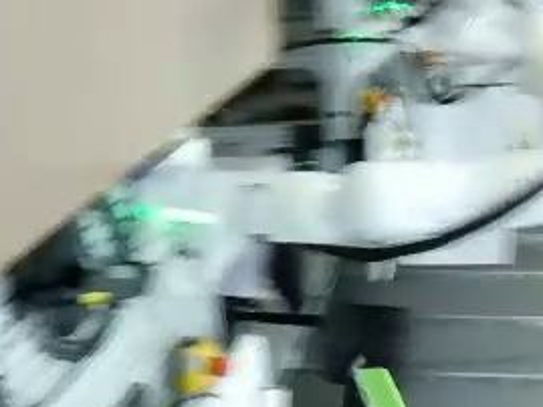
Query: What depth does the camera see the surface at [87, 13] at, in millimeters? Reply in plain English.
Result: In camera coordinates, the surface at [87, 13] has a depth of 657mm.
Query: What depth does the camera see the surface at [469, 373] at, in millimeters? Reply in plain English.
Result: In camera coordinates, the surface at [469, 373] has a depth of 3746mm.
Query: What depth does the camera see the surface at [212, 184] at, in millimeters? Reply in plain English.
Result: In camera coordinates, the surface at [212, 184] has a depth of 1109mm.
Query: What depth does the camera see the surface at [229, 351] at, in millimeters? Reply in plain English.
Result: In camera coordinates, the surface at [229, 351] has a depth of 1350mm.
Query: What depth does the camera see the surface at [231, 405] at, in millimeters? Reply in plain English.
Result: In camera coordinates, the surface at [231, 405] has a depth of 1239mm.
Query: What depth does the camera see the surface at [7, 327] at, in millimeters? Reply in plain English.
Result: In camera coordinates, the surface at [7, 327] has a depth of 777mm.
